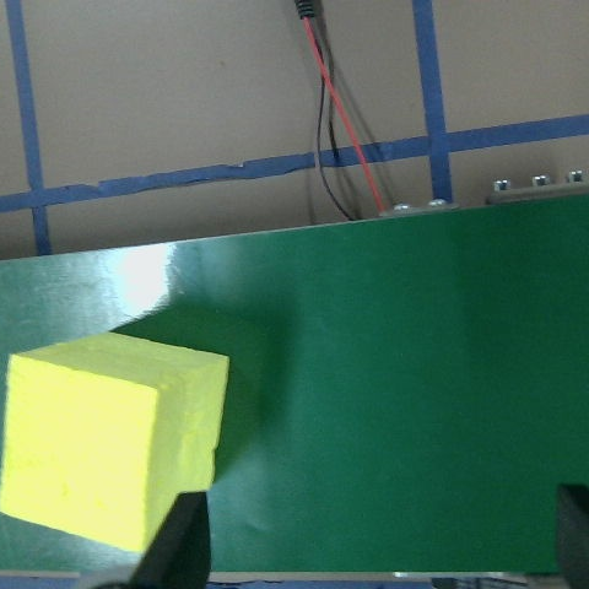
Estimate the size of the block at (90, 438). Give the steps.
Real size ≈ 8.3 cm
Endpoints: (3, 426), (213, 457)
Apparent size = √((213 − 3)² + (457 − 426)²) = 212 px
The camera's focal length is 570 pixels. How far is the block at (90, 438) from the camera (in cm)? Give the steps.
Distance from the camera = focal length × real size / apparent size = 570 × 8.3 / 212 = 22.3 cm
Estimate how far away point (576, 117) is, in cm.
28.0
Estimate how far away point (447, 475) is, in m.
0.235
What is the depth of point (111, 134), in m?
0.327
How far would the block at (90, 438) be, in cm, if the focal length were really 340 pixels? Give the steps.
Distance from the camera = focal length × real size / apparent size = 340 × 8.3 / 212 = 13.3 cm
